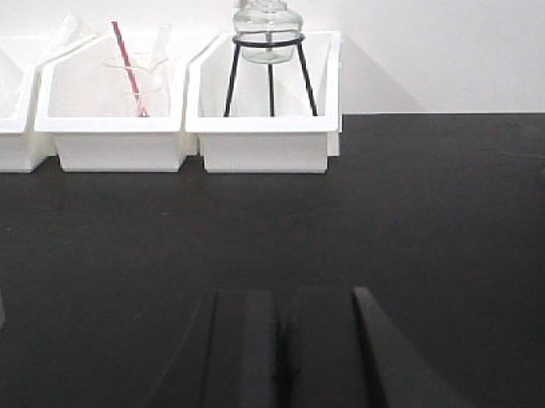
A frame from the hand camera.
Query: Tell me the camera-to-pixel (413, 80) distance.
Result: 862mm
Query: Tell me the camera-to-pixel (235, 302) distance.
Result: 111mm
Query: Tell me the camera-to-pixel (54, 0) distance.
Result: 859mm
